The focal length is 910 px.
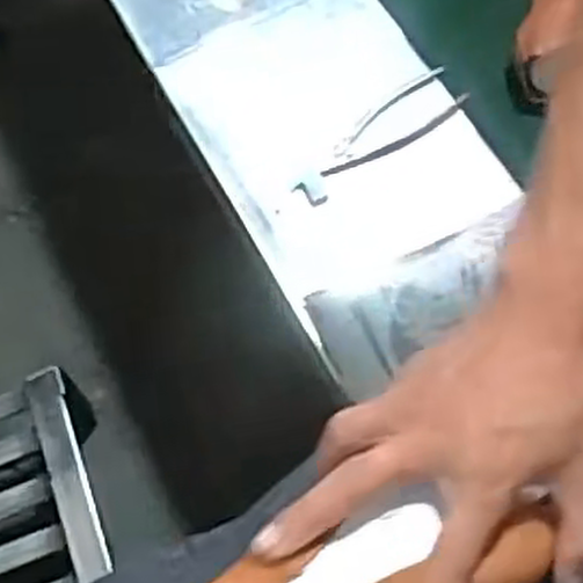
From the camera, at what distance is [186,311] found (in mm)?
1253

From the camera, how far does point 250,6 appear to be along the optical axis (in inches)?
33.54

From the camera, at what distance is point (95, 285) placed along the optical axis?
1.209m

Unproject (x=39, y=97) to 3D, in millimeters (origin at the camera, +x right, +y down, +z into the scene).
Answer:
(-416, -318, 1465)

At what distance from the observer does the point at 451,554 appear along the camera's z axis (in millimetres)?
454

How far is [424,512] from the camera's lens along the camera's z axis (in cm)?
48.5

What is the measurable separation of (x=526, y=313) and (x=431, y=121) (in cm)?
36.5

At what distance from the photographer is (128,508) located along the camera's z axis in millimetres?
1405

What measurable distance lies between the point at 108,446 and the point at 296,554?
3.234 ft

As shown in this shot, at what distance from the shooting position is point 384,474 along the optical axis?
0.472m

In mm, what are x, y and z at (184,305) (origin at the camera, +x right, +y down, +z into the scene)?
(-145, 16, 1254)

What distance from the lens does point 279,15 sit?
2.792 ft

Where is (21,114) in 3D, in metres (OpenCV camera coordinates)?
(-0.445, -0.290, 1.465)

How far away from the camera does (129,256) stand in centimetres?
123.2

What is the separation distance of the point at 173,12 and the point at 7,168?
774 mm
